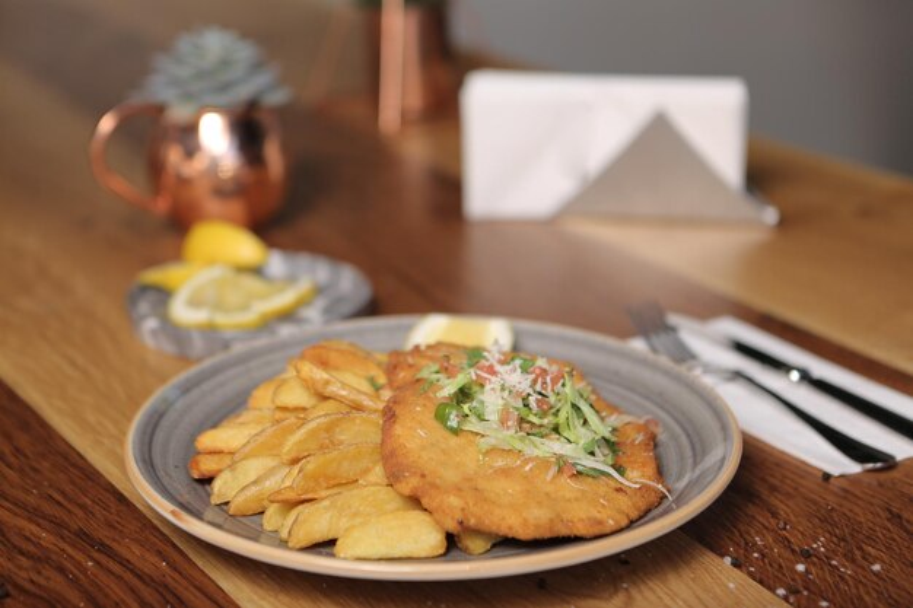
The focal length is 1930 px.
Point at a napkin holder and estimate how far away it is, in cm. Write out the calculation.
Position in the image: (604, 149)
Endpoints: (464, 140), (744, 155)
Apparent span = √((744 - 464)² + (155 - 140)²) = 280 px
Physical span ≈ 18.2 cm
Depth = focal length × physical span / apparent span = 1930 × 18.2 / 280 = 125.5 cm
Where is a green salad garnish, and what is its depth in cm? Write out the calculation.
Position in the image: (525, 410)
Endpoints: (423, 369), (633, 486)
Apparent span = √((633 - 423)² + (486 - 369)²) = 240 px
Physical span ≈ 9.9 cm
Depth = focal length × physical span / apparent span = 1930 × 9.9 / 240 = 79.6 cm
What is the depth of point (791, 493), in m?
0.848
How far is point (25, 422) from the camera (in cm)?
93.6
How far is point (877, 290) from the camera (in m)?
1.101
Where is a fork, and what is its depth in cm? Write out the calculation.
Position in the image: (697, 366)
Endpoints: (627, 314), (893, 465)
Apparent span = √((893 - 627)² + (465 - 314)²) = 306 px
Physical span ≈ 15.8 cm
Depth = focal length × physical span / apparent span = 1930 × 15.8 / 306 = 99.7 cm
